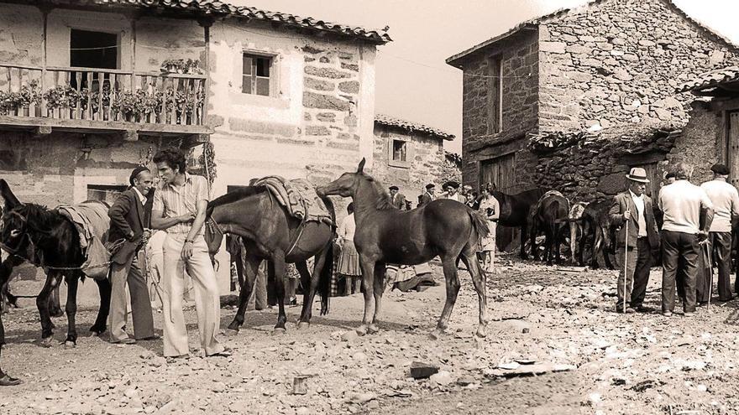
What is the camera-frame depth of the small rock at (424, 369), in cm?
721.1
